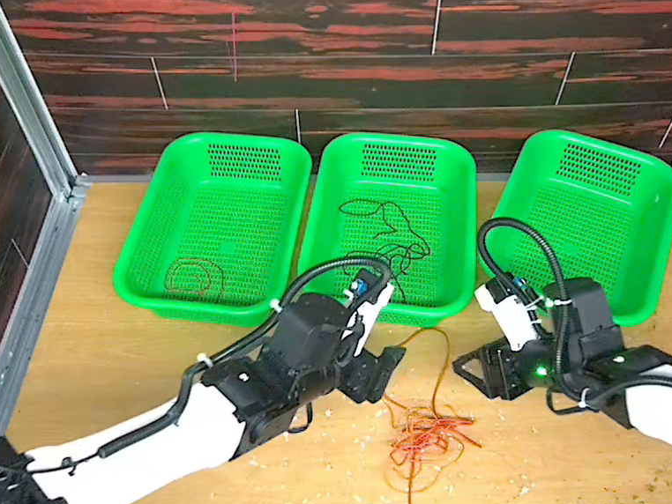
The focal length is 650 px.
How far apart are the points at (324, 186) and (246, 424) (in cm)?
57.8
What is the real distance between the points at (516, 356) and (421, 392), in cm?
21.1
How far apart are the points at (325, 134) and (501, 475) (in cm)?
63.3
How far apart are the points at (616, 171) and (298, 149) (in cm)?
56.7
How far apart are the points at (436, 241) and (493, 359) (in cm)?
36.7
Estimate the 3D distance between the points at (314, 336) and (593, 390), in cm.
28.6
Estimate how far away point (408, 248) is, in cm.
105.7
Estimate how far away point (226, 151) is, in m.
1.169
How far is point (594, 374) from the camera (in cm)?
66.0
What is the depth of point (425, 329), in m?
0.999
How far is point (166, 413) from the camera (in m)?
0.536
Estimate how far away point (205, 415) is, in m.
0.559
